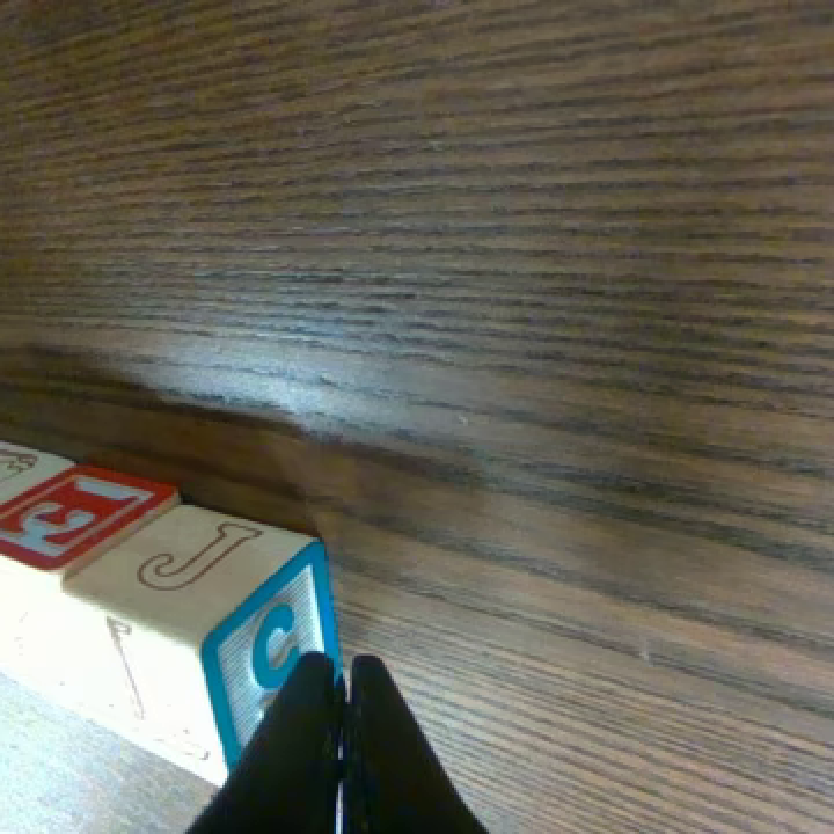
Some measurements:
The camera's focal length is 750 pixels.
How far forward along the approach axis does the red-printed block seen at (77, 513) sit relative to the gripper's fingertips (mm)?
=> 40
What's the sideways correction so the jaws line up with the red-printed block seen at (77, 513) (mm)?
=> left by 45
